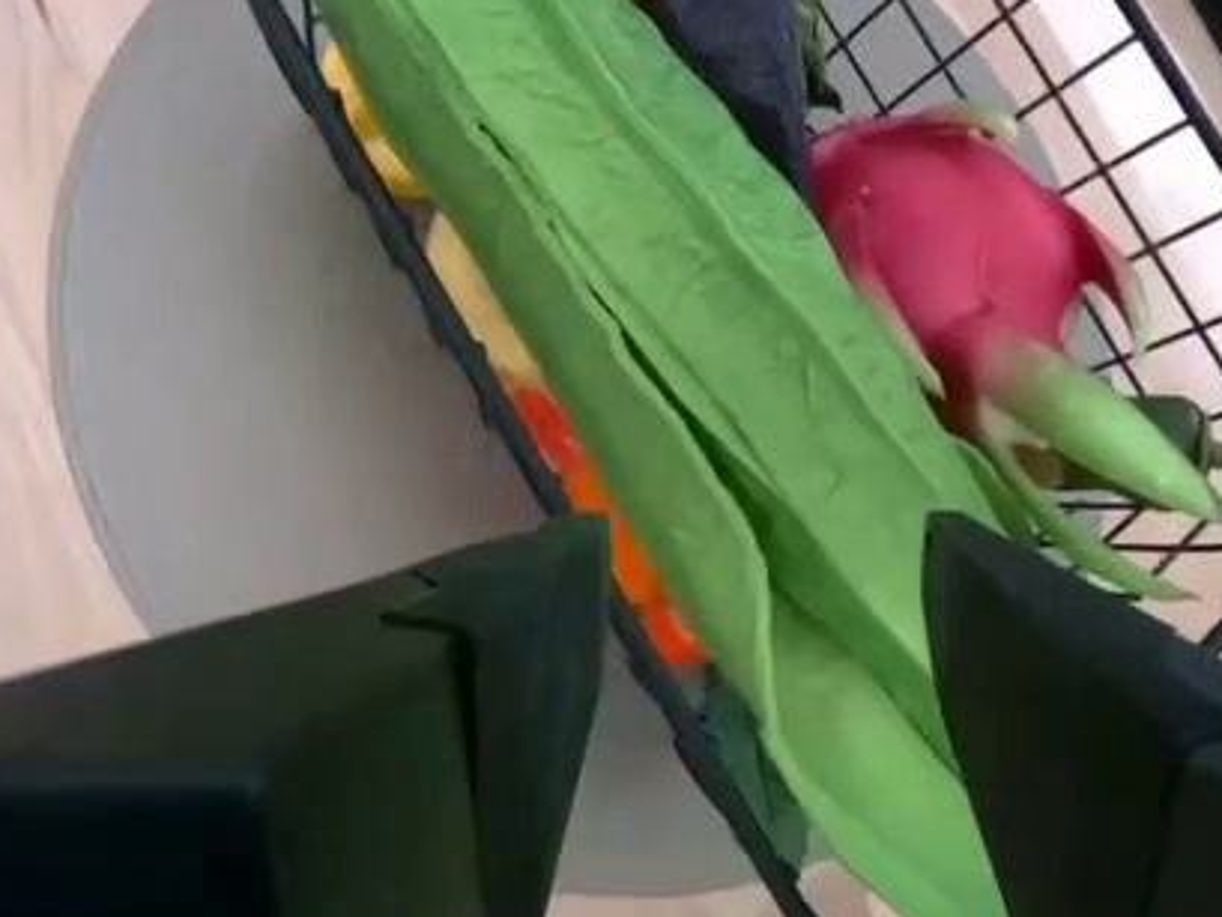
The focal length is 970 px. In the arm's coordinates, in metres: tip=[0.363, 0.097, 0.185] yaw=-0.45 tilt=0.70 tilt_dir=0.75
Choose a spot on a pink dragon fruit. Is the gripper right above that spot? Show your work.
Pink dragon fruit: at (966, 240)
Going straight down, the gripper lands at: (512, 627)
Offset right in the image ≈ 0.103 m
Offset up in the image ≈ 0.100 m
Image right, in the arm's axes = (cos(yaw), sin(yaw)) = (cos(-0.45), sin(-0.45)) = (0.900, -0.435)
Image up, in the arm's axes = (-sin(yaw), cos(yaw)) = (0.435, 0.900)
Move = offset right * image right + offset up * image up = 0.103 * (0.900, -0.435) + 0.100 * (0.435, 0.900) = (0.136, 0.045) m
Target = tip + move = (0.363, 0.097) + (0.136, 0.045) = (0.499, 0.142) m
Distance to move = sqrt(0.136^2 + 0.045^2) = 0.143 m
Lined up (within 0.02 m)? 0.143 >= 0.02, so no
